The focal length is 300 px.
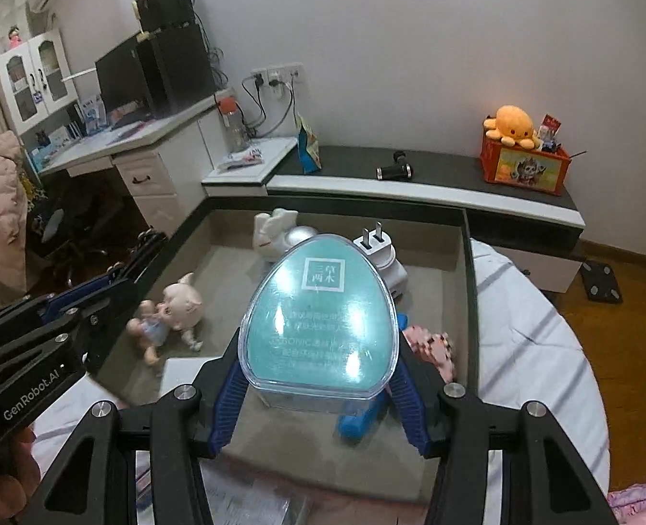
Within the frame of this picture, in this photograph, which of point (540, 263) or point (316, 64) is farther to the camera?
point (316, 64)

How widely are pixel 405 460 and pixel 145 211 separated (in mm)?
1319

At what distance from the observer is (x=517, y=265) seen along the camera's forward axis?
90.7cm

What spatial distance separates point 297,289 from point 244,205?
0.23 metres

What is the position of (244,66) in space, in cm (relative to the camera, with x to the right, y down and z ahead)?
(-34.3, -86.8, 107.2)

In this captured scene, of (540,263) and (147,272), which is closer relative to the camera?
(147,272)

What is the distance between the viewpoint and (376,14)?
2.580 feet

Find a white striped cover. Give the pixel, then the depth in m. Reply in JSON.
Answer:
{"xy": [530, 331], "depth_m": 0.203}

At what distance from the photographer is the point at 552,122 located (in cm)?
78.8

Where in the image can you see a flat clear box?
(246, 523)

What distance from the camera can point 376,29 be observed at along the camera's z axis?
0.83 meters

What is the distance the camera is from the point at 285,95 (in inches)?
44.33

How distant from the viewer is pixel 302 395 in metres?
0.08

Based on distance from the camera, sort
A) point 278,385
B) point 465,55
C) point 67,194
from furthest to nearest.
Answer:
point 67,194 > point 465,55 > point 278,385

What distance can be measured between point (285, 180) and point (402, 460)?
3.340ft

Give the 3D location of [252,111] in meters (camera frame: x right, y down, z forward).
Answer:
(-0.322, -0.696, 1.221)

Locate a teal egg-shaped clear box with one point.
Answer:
[318, 316]

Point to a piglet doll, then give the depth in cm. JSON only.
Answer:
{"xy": [169, 316], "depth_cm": 22.3}

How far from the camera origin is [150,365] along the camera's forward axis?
215mm

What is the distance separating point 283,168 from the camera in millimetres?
1141

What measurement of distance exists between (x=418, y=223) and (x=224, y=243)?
0.22 m
